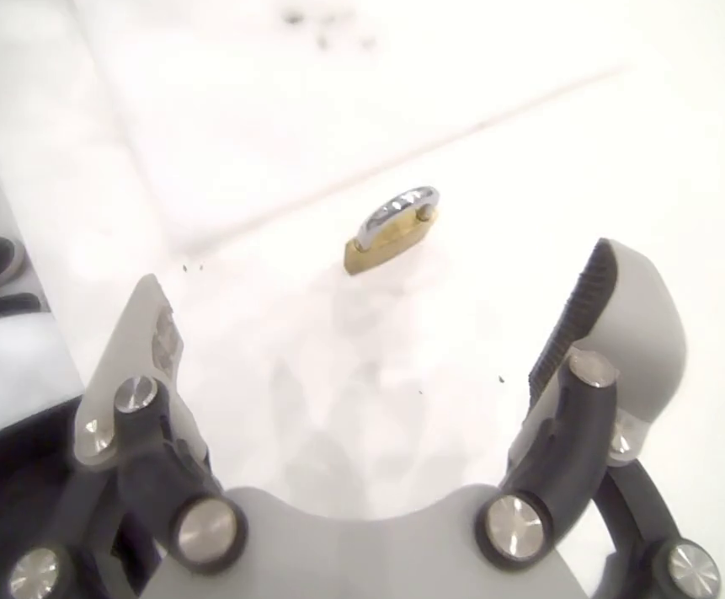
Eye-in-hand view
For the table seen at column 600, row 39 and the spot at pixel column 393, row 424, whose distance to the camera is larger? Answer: the table seen at column 600, row 39
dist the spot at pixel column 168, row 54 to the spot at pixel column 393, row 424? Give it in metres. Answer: 0.235 metres
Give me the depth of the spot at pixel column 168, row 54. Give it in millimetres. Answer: 216 millimetres
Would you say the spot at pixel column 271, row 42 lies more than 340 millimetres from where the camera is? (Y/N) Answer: N
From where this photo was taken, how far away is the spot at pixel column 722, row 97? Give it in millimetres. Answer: 235 millimetres
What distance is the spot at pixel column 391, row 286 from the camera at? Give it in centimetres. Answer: 20.6 centimetres
